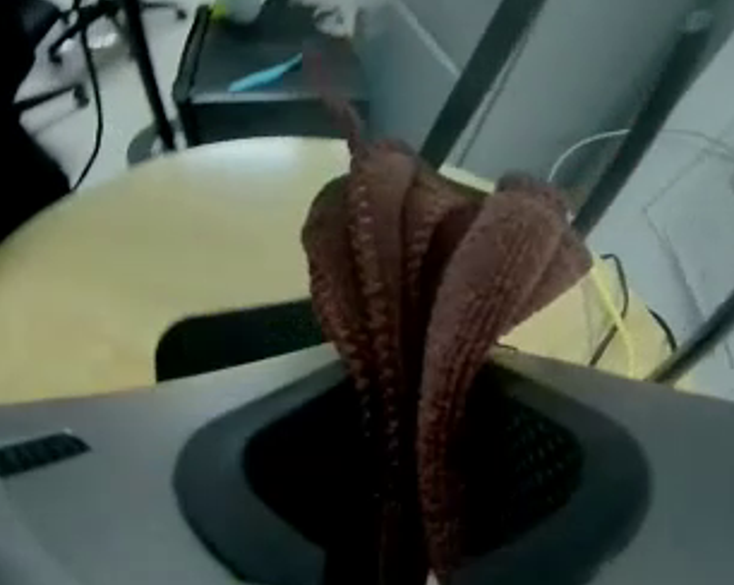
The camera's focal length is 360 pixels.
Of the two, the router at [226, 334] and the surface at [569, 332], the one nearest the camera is the router at [226, 334].
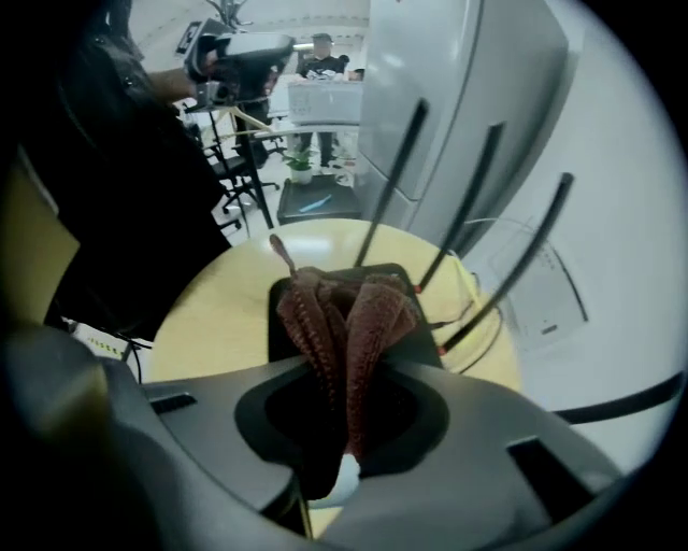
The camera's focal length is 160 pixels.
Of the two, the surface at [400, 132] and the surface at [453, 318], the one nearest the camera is the surface at [453, 318].
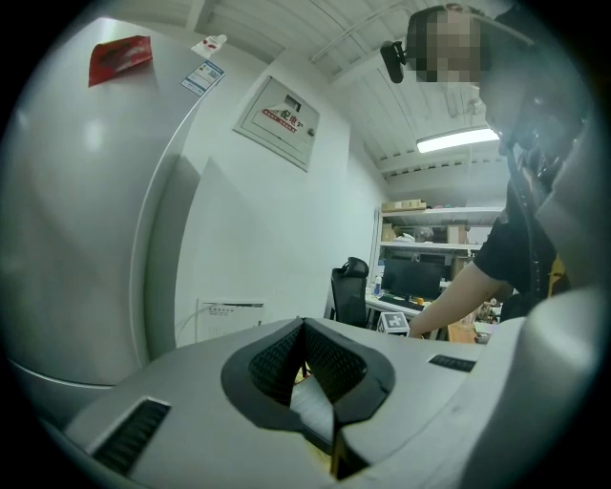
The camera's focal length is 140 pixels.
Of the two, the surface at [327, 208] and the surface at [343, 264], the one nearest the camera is the surface at [327, 208].
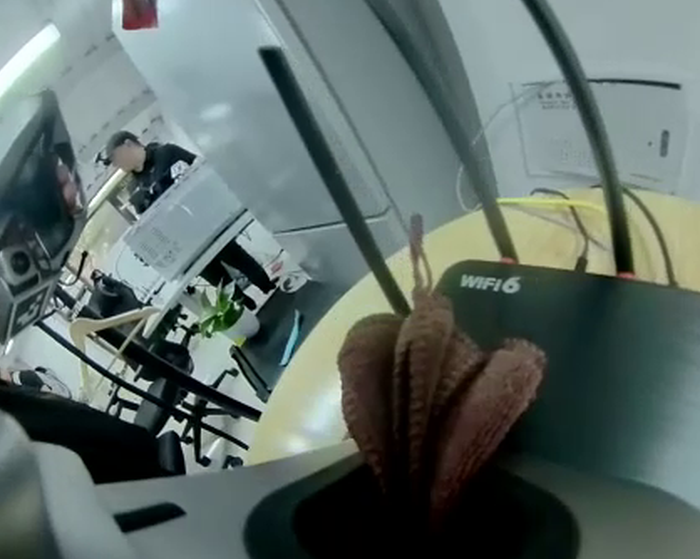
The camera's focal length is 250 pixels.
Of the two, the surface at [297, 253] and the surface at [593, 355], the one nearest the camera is the surface at [593, 355].
